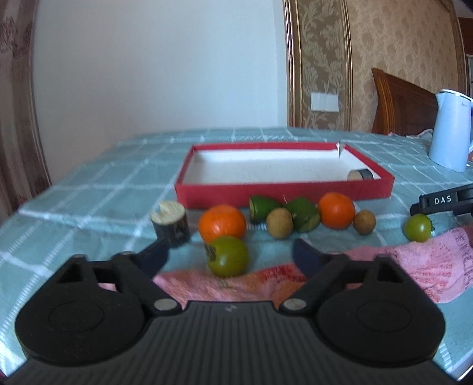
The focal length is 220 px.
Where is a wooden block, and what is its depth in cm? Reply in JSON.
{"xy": [171, 223], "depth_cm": 19.0}
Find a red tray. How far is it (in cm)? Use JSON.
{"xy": [283, 194], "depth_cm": 25.2}
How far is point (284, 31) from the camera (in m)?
0.792
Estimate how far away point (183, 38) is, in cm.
78.7
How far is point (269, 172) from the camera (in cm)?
36.8
